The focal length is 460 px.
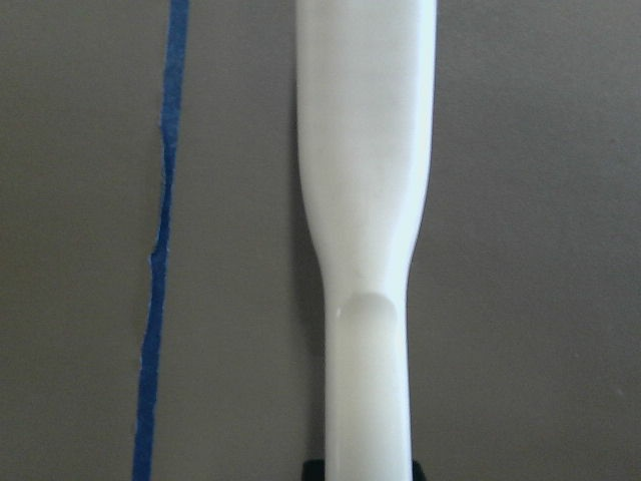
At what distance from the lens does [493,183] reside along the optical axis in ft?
0.70

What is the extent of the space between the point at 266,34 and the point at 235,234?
3.82 inches

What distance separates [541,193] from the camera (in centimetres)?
21.1

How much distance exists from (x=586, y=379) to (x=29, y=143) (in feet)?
0.97

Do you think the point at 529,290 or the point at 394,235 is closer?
the point at 394,235

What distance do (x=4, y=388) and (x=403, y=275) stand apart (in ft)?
0.73

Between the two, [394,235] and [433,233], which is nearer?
[394,235]

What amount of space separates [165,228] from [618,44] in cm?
22.6

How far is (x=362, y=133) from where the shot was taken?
18.1cm

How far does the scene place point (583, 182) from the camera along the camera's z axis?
8.20 inches

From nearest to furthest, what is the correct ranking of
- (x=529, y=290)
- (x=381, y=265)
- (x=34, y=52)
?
(x=381, y=265) → (x=529, y=290) → (x=34, y=52)

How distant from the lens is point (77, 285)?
0.789ft

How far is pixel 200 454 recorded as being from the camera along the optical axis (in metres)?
0.24

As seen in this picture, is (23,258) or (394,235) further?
(23,258)

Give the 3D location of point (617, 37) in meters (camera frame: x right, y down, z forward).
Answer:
(0.130, -0.089, 0.202)

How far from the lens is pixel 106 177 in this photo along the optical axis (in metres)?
0.23

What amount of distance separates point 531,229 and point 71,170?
22.7 cm

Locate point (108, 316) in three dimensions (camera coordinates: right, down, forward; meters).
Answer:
(-0.110, 0.040, 0.239)

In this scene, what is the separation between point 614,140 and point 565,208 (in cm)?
3.6

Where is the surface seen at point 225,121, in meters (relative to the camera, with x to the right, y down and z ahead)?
(-0.047, -0.057, 0.225)

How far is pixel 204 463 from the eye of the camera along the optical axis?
0.24 meters

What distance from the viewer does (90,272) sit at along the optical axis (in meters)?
0.24

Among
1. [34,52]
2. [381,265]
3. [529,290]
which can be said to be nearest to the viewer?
[381,265]
